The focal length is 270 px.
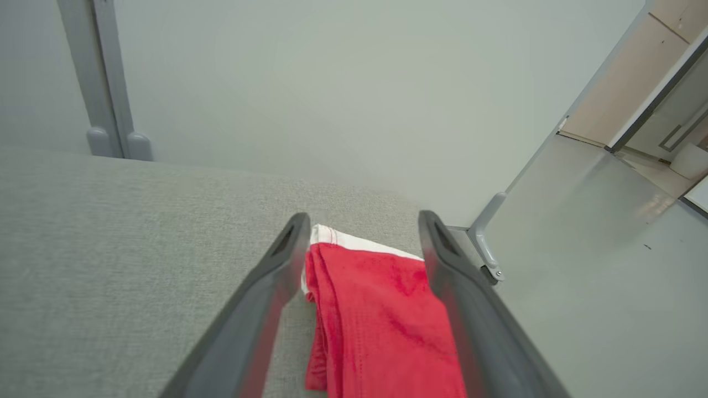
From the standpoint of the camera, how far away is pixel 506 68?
61.4cm

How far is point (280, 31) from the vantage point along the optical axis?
481 millimetres

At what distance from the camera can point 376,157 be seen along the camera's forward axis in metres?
0.70

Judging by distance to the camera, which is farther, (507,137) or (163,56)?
(507,137)

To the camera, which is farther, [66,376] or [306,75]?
[306,75]

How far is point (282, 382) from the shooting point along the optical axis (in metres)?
0.18

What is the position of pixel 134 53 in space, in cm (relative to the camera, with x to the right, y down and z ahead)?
(-37.7, -25.1, 45.7)

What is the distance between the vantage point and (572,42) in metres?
0.60

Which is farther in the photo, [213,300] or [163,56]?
[163,56]

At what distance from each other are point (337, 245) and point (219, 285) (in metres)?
0.10

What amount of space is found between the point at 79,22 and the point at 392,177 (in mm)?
689

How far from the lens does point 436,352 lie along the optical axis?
20.7 cm

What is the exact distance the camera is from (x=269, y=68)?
517 millimetres

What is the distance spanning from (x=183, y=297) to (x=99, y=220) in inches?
4.40

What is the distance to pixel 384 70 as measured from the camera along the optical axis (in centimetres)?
56.4

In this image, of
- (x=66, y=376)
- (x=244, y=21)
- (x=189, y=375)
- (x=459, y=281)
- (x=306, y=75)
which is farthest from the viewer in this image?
(x=306, y=75)

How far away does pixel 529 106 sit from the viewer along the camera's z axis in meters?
0.69

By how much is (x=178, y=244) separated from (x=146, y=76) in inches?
16.53

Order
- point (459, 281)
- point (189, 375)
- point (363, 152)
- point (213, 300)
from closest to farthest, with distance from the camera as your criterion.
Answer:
point (189, 375), point (459, 281), point (213, 300), point (363, 152)

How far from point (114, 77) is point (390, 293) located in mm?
602

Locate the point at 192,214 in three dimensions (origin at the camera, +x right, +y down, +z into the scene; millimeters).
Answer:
(-160, 16, 272)

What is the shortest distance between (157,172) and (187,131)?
0.30 m

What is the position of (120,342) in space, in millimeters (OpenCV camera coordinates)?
(-151, 94, 172)
